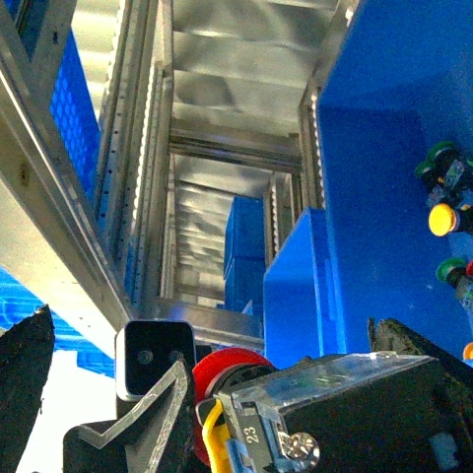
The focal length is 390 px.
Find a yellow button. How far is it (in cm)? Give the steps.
Location: (442, 219)
Endpoints: (442, 204), (442, 236)
Apparent size = 236 - 204 = 32 px
Real size ≈ 3.6 cm
Depth = focal length · real size / apparent size = 390 · 3.6 / 32 = 43.9 cm
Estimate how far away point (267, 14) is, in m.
1.109
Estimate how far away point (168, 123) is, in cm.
124.7
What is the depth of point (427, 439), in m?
0.075
